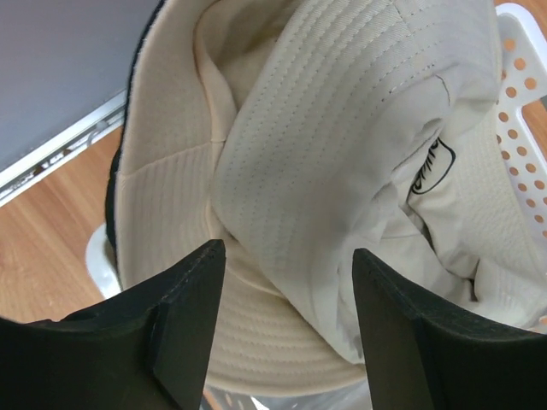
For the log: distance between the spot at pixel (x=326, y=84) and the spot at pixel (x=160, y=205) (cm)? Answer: 7.8
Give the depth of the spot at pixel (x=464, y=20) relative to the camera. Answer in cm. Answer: 13.9
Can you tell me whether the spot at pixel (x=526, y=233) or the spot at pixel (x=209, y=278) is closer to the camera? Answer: spot at pixel (x=209, y=278)
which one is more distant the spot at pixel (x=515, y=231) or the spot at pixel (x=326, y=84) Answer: spot at pixel (x=515, y=231)
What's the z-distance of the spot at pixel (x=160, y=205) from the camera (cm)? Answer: 14.3
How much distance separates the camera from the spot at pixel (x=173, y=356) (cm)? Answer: 8.8
